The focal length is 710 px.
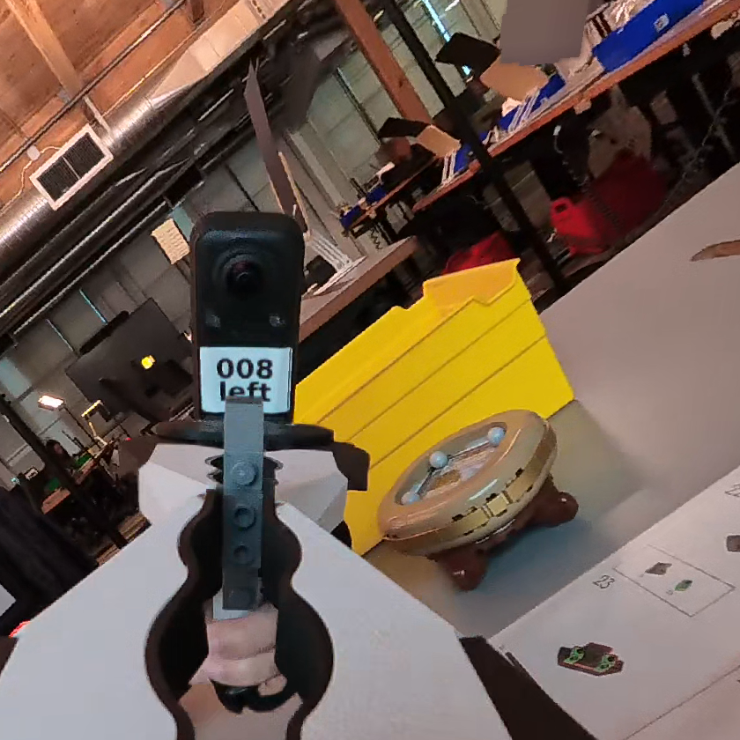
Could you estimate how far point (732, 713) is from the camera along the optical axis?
0.212 m

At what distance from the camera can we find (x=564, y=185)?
166.13 inches

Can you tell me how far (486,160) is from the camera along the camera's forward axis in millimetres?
3377

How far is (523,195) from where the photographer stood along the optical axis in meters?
5.479

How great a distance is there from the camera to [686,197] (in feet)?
13.056

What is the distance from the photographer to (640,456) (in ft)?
1.313

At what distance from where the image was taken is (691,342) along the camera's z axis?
19.54 inches
